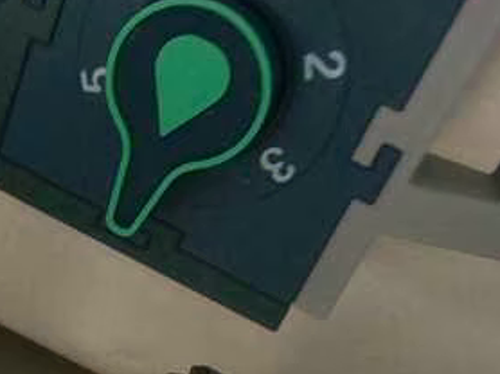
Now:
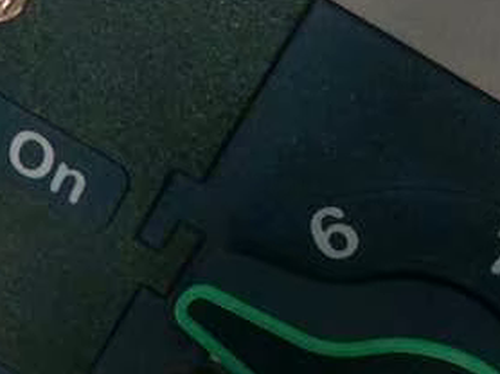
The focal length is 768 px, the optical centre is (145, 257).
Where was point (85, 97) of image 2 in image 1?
out of view
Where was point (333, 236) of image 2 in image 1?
out of view
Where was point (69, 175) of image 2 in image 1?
out of view
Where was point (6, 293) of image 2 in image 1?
out of view
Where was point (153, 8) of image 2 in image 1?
out of view
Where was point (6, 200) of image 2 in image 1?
out of view
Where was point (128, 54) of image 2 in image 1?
out of view
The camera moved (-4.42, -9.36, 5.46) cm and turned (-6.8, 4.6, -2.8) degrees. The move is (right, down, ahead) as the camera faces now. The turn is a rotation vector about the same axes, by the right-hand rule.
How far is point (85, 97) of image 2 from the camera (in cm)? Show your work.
In image 1: out of view, so can't triangulate
Depth ≈ 13.4 cm
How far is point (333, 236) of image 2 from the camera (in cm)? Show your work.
In image 1: out of view, so can't triangulate
Depth ≈ 13.3 cm
